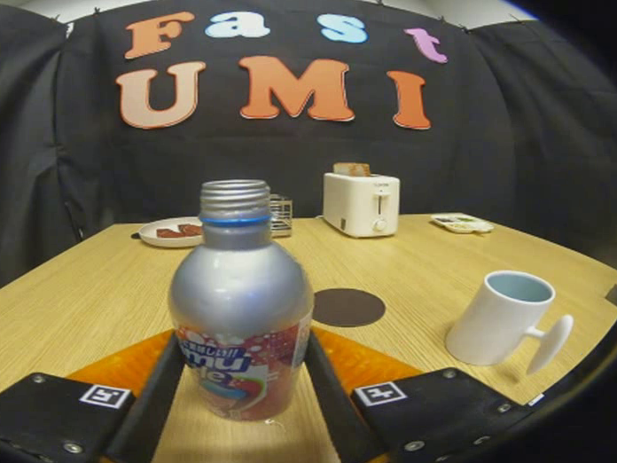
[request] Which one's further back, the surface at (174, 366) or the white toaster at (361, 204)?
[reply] the white toaster at (361, 204)
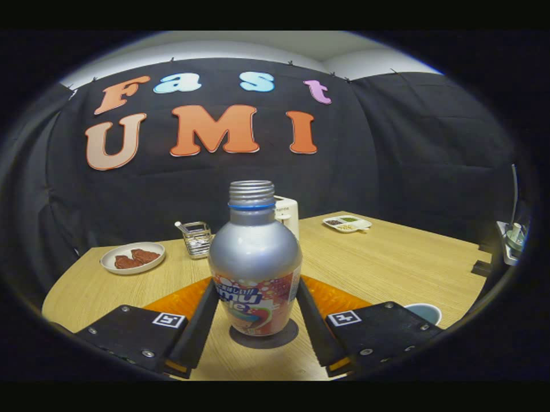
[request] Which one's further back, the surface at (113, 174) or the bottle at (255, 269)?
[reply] the surface at (113, 174)
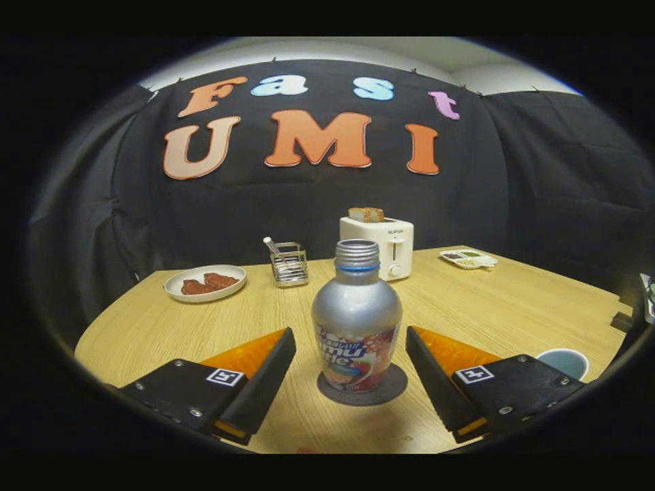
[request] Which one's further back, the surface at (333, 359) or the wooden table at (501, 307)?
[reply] the wooden table at (501, 307)
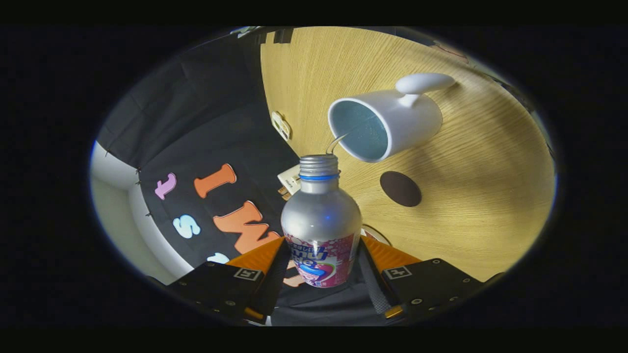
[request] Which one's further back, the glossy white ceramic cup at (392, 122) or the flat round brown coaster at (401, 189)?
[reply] the flat round brown coaster
